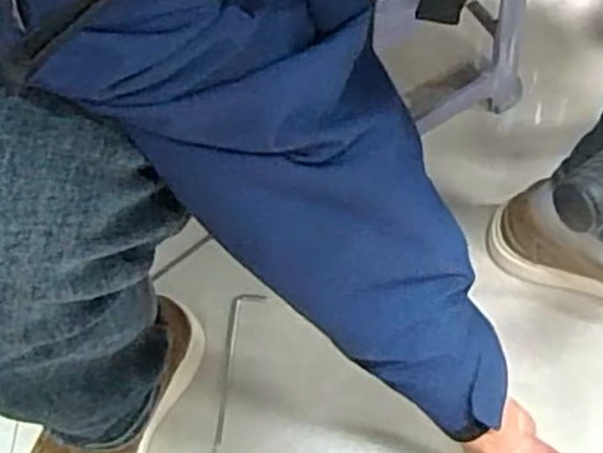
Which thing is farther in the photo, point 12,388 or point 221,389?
point 221,389

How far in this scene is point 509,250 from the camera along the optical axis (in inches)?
30.72

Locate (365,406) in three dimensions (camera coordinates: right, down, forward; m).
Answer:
(0.063, 0.176, 0.754)

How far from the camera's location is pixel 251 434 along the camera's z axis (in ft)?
2.45

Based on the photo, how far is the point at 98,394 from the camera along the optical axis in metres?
0.51

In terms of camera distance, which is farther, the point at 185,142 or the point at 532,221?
the point at 532,221

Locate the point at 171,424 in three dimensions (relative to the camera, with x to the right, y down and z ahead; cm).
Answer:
(-12.7, 19.4, 75.7)

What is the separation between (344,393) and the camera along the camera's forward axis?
759 millimetres

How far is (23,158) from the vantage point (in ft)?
0.95

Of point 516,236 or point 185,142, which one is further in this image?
point 516,236

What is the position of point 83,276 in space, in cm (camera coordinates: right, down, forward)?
(-8.9, 2.0, 32.0)

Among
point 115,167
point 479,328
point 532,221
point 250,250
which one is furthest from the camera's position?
point 532,221

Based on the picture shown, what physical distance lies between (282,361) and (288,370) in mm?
11

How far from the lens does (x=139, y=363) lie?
58.0cm

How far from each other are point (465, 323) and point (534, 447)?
12.9cm

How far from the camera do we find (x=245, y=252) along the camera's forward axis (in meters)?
0.41

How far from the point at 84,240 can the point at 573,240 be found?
521 mm

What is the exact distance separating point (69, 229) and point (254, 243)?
0.11 meters

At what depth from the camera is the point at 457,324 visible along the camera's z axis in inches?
19.75

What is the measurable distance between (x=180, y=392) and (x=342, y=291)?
1.260 ft

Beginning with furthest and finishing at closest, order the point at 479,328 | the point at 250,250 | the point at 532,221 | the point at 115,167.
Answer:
1. the point at 532,221
2. the point at 479,328
3. the point at 250,250
4. the point at 115,167

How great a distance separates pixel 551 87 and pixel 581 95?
0.04m

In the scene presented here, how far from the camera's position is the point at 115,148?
1.072 feet
